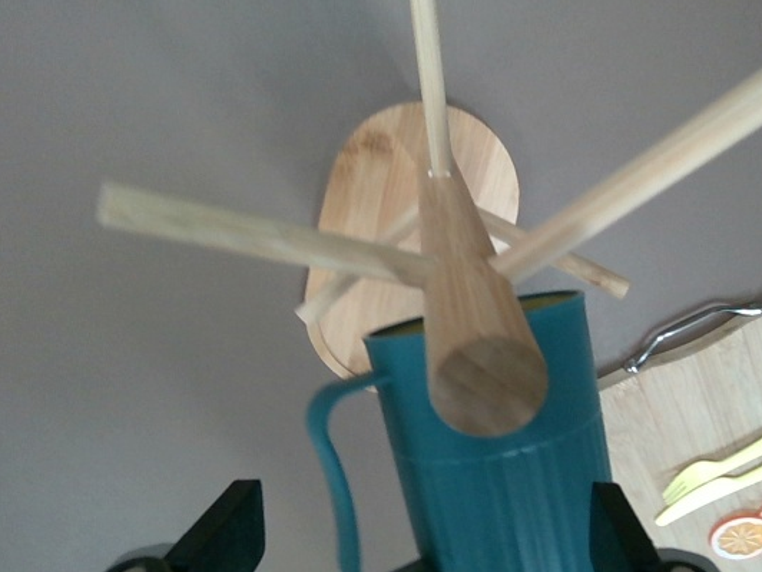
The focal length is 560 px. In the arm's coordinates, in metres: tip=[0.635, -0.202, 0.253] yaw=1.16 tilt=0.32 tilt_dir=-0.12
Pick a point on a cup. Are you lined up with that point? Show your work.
Cup: at (493, 498)
Spot straight below the gripper: (424, 484)
Gap right in the picture ≈ 0.020 m
Gap up in the picture ≈ 0.001 m
Picture right, in the arm's axes = (cos(yaw), sin(yaw)) = (cos(1.16), sin(1.16)) = (0.399, 0.917)
Picture up, in the arm's axes = (-sin(yaw), cos(yaw)) = (-0.917, 0.399)
Move = gap right × picture right + gap up × picture up = 0.020 × (0.399, 0.917) + 0.001 × (-0.917, 0.399) = (0.007, 0.019) m
Goal = tip + move = (0.635, -0.202) + (0.007, 0.019) = (0.642, -0.183) m
Distance to move = √(0.007² + 0.019²) = 0.02025 m
Lined up (within 0.02 m)? 0.02025 ≥ 0.02, so no
